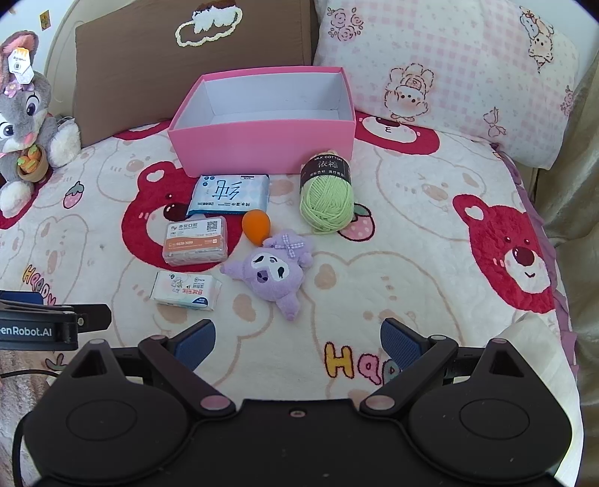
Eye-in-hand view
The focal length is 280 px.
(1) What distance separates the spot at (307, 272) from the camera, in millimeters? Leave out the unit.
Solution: 362
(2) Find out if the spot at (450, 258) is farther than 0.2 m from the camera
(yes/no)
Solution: Yes.
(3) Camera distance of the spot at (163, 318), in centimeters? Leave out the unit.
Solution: 33
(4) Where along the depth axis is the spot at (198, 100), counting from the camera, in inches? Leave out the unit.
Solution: 18
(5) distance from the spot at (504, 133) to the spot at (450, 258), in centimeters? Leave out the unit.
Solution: 40
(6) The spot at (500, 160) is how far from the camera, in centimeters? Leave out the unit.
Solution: 47
